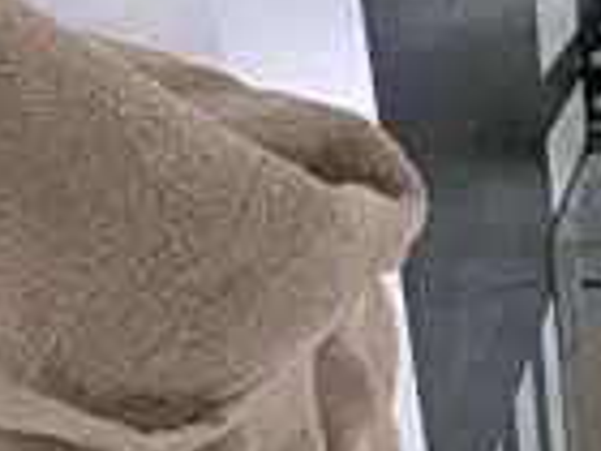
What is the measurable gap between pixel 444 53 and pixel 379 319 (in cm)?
392.9

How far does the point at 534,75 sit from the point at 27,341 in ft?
20.684

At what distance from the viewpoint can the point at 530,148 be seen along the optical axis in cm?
612.0

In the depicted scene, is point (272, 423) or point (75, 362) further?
point (272, 423)

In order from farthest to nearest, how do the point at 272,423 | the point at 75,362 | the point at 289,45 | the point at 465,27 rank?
the point at 465,27, the point at 289,45, the point at 272,423, the point at 75,362

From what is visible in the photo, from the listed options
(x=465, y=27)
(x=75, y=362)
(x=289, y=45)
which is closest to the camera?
(x=75, y=362)

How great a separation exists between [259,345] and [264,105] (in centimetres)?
9.3

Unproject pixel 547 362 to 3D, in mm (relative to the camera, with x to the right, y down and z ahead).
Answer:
(1484, 868, 6257)

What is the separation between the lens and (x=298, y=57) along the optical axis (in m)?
0.488

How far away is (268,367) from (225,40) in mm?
184

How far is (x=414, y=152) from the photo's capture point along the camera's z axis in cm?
386.2

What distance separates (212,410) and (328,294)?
0.049 metres

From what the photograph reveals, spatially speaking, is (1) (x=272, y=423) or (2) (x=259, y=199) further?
(1) (x=272, y=423)

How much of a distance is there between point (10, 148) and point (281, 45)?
0.823ft

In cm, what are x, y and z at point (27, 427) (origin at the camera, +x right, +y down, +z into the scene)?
(-7.5, 5.6, 24.7)

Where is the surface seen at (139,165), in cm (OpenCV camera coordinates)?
(-4.3, -1.6, 24.9)

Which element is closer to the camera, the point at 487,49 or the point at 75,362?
the point at 75,362

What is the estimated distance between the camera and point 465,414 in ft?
14.460

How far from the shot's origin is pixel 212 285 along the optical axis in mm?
265

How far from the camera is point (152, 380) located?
27.0 cm

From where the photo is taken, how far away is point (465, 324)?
448.8 cm

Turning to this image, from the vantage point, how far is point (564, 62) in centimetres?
741.3

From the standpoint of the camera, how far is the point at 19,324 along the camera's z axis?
250mm
